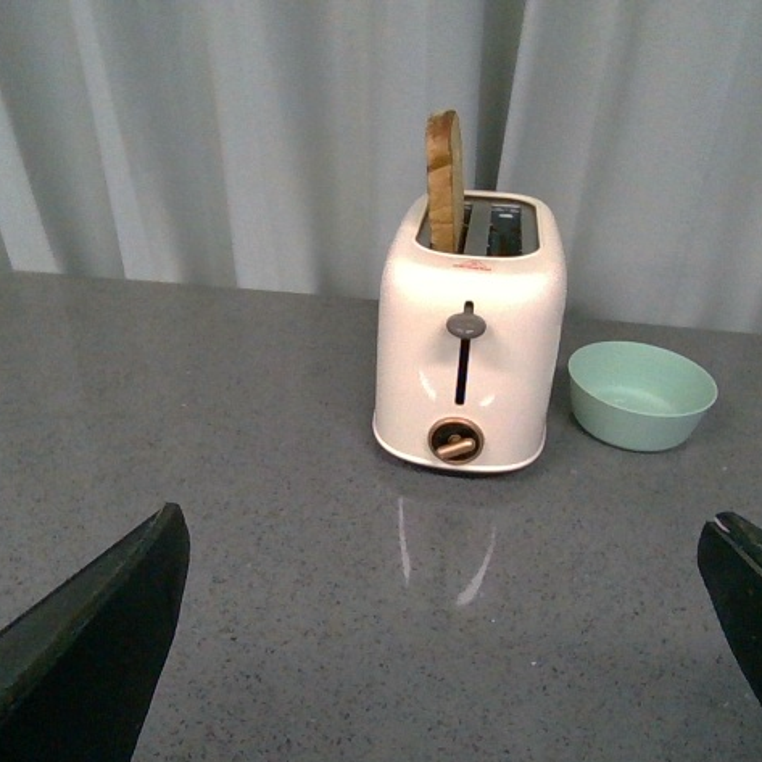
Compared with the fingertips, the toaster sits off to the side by 0.045 meters to the right.
